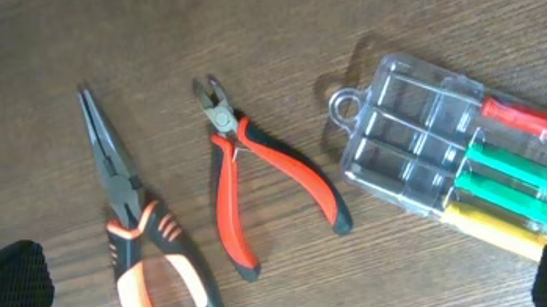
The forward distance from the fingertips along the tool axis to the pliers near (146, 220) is 15cm.
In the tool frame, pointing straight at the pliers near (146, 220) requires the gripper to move down.
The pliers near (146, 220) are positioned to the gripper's left.
